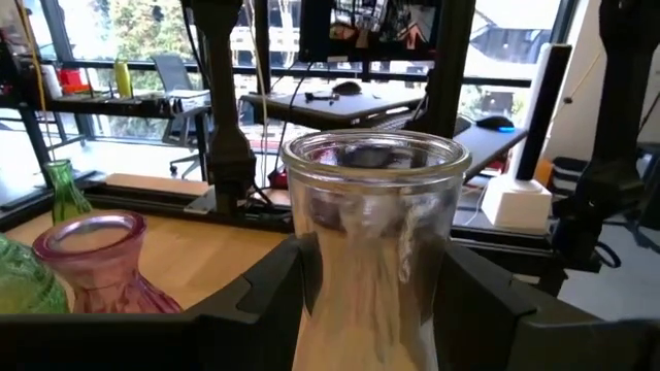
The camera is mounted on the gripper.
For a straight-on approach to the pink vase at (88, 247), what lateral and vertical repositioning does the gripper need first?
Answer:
I'd say 4.2 inches to the left and 0.4 inches down.
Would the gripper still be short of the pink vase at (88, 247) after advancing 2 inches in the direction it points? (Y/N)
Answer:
N
